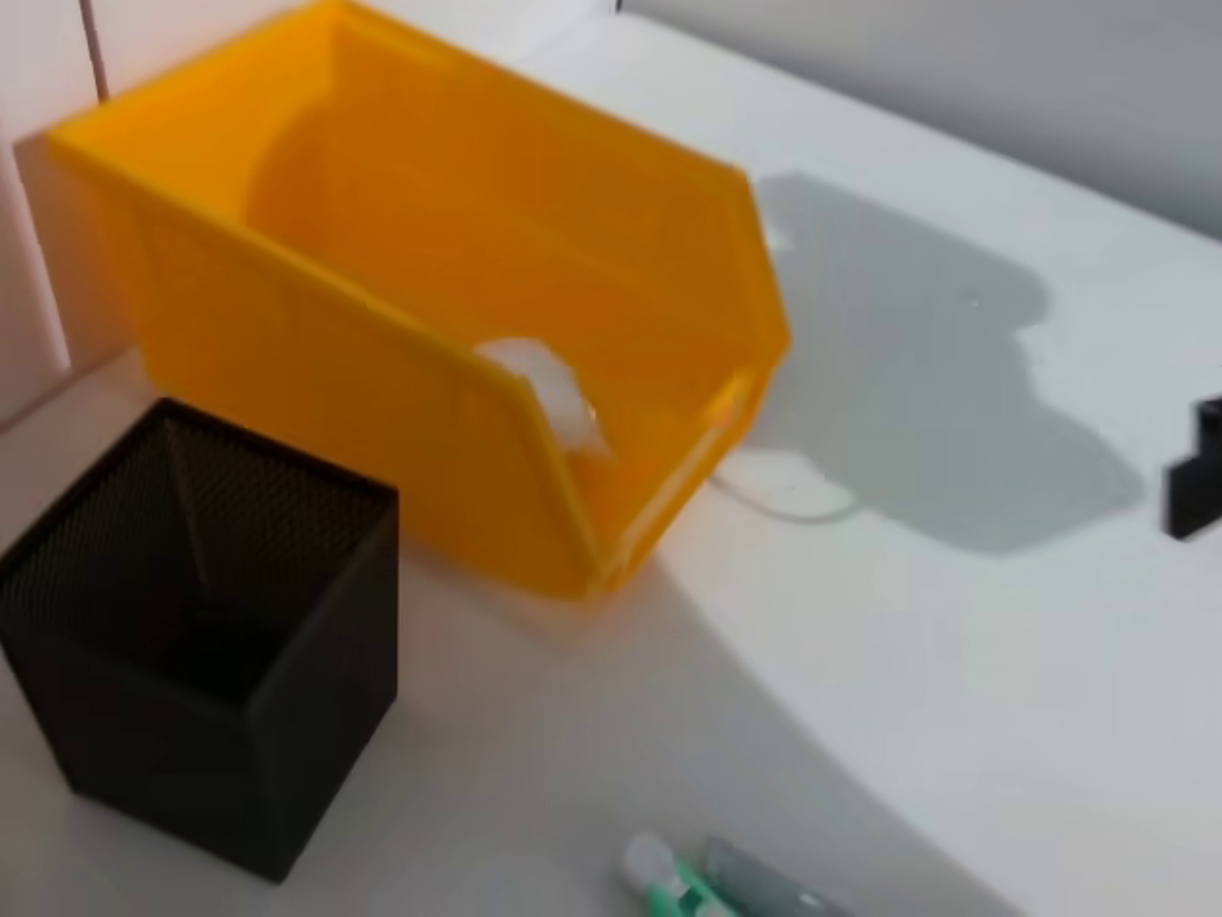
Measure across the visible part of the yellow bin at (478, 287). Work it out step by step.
Actual size ~ 25.8 cm
Edge pixels: (53, 128), (746, 431)
Size in the image = sqrt((746 - 53)**2 + (431 - 128)**2) = 756 px
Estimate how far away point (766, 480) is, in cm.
47.8
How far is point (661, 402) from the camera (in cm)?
47.6
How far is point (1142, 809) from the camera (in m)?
0.398
